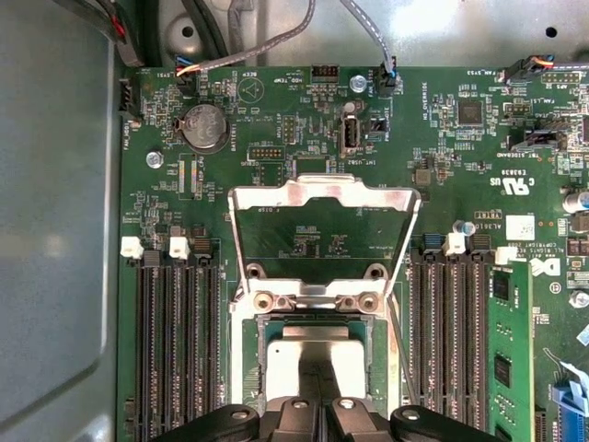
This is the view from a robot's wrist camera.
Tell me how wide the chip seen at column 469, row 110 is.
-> 1.1 centimeters
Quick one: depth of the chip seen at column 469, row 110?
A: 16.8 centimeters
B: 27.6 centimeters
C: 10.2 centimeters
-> A
